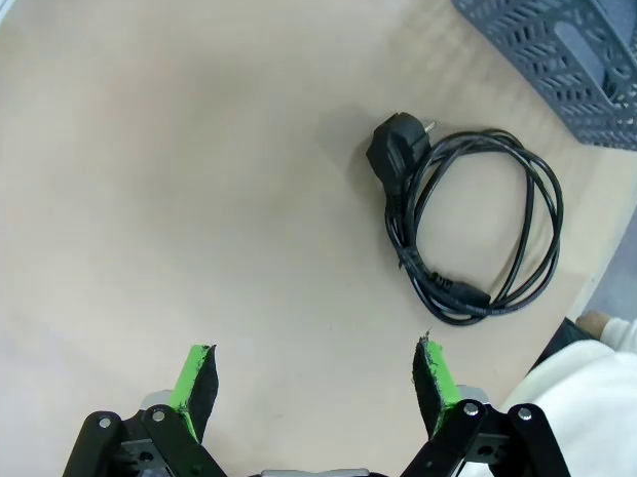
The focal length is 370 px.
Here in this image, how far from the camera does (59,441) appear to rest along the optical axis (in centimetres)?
26.0

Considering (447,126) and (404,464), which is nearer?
(447,126)

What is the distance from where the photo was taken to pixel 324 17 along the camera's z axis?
0.238 m

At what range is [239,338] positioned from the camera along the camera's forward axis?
0.270 meters

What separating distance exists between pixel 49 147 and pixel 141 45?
3.99 inches

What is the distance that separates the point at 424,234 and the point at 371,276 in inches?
2.08

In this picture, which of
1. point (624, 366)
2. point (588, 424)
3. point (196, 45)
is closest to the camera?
point (196, 45)

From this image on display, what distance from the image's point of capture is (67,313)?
24.4 cm

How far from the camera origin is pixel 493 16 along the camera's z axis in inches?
8.93

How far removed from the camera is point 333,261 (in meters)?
0.271

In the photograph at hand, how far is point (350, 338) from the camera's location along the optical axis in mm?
285

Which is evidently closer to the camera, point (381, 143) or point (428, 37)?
point (381, 143)

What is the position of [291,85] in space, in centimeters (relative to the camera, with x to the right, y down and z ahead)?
(-1.9, -10.7, 24.4)

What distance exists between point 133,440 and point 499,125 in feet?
1.038

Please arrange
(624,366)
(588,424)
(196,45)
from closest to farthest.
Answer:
(196,45)
(588,424)
(624,366)

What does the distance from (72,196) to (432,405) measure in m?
0.264

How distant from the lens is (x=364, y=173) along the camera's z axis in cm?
26.4

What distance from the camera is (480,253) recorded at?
0.292 meters

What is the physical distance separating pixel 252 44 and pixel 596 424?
434mm

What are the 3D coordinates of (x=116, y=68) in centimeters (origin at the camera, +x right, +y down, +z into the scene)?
(-14.4, -12.3, 22.0)

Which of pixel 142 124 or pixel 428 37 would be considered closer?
pixel 142 124

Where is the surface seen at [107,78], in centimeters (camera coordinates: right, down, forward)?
(-15.1, -11.6, 22.0)

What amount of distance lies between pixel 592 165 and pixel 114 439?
419 mm
